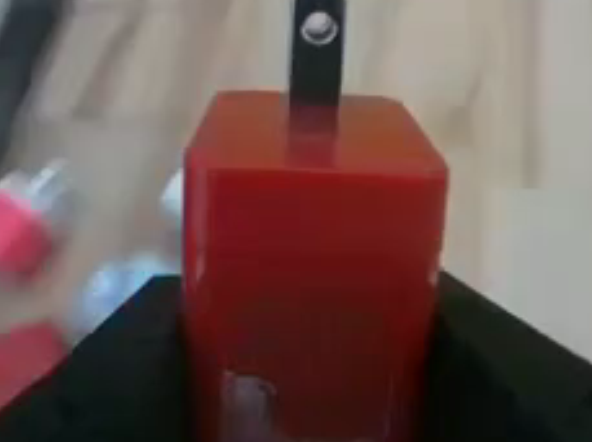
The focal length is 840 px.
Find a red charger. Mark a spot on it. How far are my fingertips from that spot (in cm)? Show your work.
Where the fingertips would meet: at (300, 313), depth ≈ 11.0 cm
Red charger: at (311, 161), depth ≈ 8.2 cm
Ahead = object depth − fingertip depth = 8.2 − 11.0 = -2.8 cm
Right of the fingertips ≈ -0.1 cm
Down from the fingertips ≈ -2.0 cm
Straight-line distance = √(ahead² + right² + down²) = √((-2.8)² + (-0.1)² + (-2.0)²) = 3.4 cm
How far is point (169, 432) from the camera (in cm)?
8.5
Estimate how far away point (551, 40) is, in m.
0.37
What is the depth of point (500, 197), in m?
0.33
